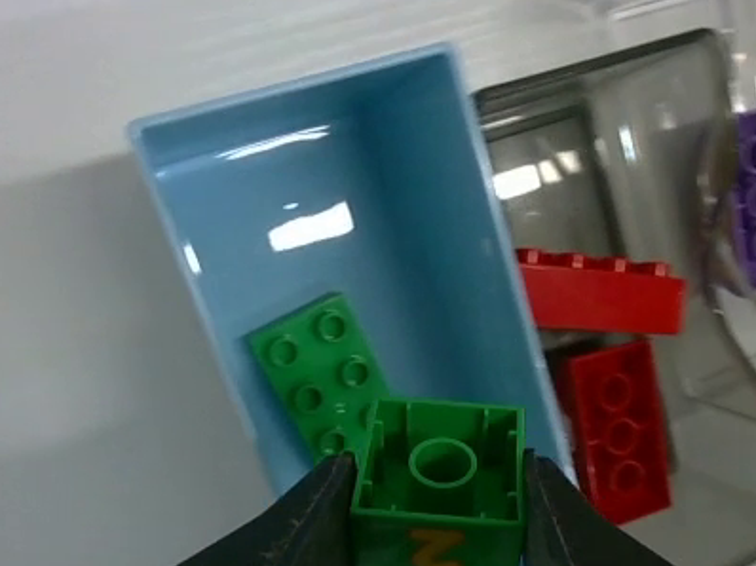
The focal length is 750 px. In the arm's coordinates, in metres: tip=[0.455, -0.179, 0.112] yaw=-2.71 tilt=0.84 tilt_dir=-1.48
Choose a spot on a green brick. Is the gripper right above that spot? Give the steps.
Green brick: pixel (437, 502)
Where the gripper would land: (438, 471)
Error right in the picture ≈ -0.003 m
Error up in the picture ≈ -0.004 m
Picture right, in the arm's axes = (cos(yaw), sin(yaw)) = (cos(-2.71), sin(-2.71)) = (-0.908, -0.418)
Picture up, in the arm's axes = (-sin(yaw), cos(yaw)) = (0.418, -0.908)
Move = error right × picture right + error up × picture up = -0.003 × (-0.908, -0.418) + (-0.004) × (0.418, -0.908) = (0.001, 0.005) m
New position = tip + move = (0.455, -0.179) + (0.001, 0.005) = (0.456, -0.174) m
Length of the move = √(0.001² + 0.005²) = 0.005 m
Lined up (within 0.02 m)? 0.005 < 0.02, so yes
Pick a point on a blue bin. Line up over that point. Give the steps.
Blue bin: pixel (340, 179)
Where the gripper would land: (438, 471)
Error right in the picture ≈ 0.000 m
Error up in the picture ≈ 0.072 m
Picture right, in the arm's axes = (cos(yaw), sin(yaw)) = (cos(-2.71), sin(-2.71)) = (-0.908, -0.418)
Picture up, in the arm's axes = (-sin(yaw), cos(yaw)) = (0.418, -0.908)
Move = error right × picture right + error up × picture up = 0.000 × (-0.908, -0.418) + 0.072 × (0.418, -0.908) = (0.030, -0.065) m
New position = tip + move = (0.455, -0.179) + (0.030, -0.065) = (0.485, -0.244) m
Length of the move = √(0.030² + (-0.065)²) = 0.072 m
Lined up already (within 0.02 m)? 0.072 ≥ 0.02, so no
